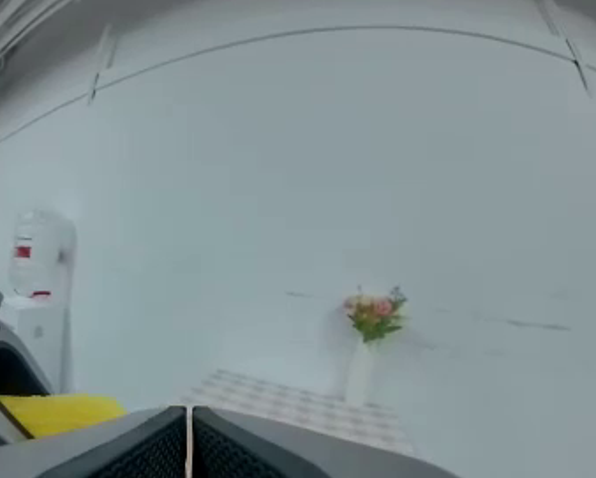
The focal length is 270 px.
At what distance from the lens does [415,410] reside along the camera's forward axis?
763 mm

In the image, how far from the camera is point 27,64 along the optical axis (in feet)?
4.756

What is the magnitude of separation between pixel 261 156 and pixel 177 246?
46.3 centimetres

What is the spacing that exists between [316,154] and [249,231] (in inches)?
13.88

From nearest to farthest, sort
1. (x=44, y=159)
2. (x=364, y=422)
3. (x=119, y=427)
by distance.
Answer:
1. (x=119, y=427)
2. (x=364, y=422)
3. (x=44, y=159)

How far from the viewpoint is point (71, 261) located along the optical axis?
99.7 cm

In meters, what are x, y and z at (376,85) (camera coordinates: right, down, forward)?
(0.309, -0.550, 0.964)

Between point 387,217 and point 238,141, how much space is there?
0.583m

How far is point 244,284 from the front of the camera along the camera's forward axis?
89.0 centimetres

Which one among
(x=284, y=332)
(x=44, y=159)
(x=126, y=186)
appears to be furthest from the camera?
(x=44, y=159)

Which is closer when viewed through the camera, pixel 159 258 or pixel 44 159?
pixel 159 258

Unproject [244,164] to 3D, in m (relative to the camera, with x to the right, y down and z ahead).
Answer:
(-0.185, -0.274, 0.963)

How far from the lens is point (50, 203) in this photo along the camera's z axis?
1.080 meters

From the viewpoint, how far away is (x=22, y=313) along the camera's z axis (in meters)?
0.707

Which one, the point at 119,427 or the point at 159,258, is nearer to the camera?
the point at 119,427

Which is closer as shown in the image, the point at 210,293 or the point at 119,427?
the point at 119,427

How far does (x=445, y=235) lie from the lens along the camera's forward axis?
85.1cm

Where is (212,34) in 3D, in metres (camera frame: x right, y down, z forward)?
(-0.332, -1.008, 1.112)

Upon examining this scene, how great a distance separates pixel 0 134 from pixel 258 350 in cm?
277.2

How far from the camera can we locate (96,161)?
3.516ft

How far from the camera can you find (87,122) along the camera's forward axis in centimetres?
113.1

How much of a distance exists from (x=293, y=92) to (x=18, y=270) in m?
1.453

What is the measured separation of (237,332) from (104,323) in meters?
0.642
